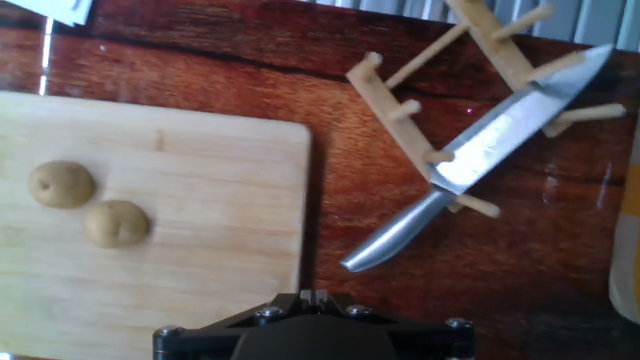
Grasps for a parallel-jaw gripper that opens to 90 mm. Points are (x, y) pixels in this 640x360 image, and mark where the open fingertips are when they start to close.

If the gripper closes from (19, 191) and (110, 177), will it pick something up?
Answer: Yes

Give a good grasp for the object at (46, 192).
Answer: [[60, 148], [71, 220]]

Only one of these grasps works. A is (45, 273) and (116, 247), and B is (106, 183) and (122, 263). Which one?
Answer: B

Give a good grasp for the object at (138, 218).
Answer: [[106, 188], [132, 257]]

